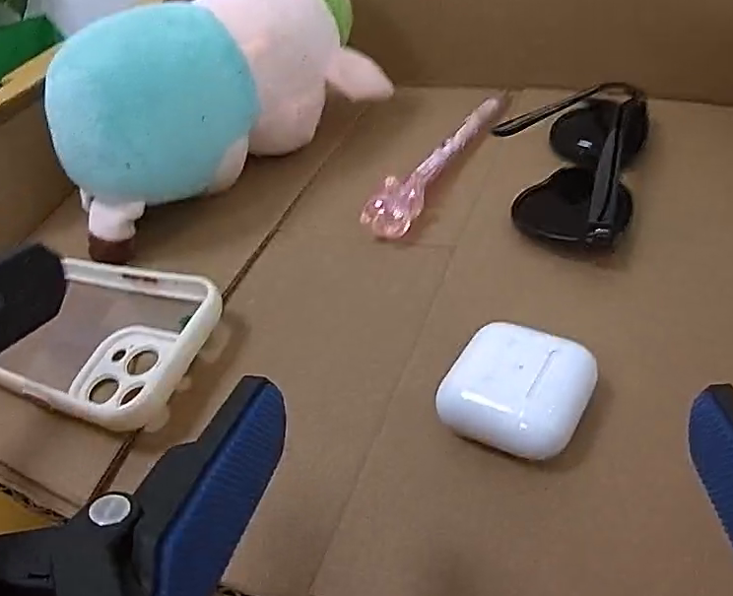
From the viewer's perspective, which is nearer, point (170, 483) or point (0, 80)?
point (170, 483)

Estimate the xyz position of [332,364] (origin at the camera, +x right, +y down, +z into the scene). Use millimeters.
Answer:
(-13, 24, 222)

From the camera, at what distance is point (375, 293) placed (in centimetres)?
24.6

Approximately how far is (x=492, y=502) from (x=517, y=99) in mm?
264

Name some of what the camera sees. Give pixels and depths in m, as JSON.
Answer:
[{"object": "cream phone case", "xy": [128, 346], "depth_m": 0.235}, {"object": "white earbud case", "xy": [517, 391], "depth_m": 0.174}, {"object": "pink wand", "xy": [395, 208], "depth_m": 0.268}]

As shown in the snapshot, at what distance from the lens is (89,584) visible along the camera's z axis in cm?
6.6

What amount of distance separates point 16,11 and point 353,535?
1.235m

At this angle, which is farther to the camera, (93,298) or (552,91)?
(552,91)

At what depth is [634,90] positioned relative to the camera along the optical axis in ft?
1.072

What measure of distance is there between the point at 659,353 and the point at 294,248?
163 mm

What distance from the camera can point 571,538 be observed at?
15.6 cm

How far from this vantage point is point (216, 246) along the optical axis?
0.935 ft

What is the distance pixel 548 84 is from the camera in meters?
0.352

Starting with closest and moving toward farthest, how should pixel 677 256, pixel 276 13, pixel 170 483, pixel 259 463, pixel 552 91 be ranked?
pixel 170 483 → pixel 259 463 → pixel 677 256 → pixel 276 13 → pixel 552 91

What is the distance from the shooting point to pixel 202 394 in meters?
0.220

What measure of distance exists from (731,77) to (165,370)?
344mm

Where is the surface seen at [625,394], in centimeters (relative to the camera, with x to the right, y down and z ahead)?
(8.4, 3.4, 18.7)

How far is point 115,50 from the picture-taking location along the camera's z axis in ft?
0.781
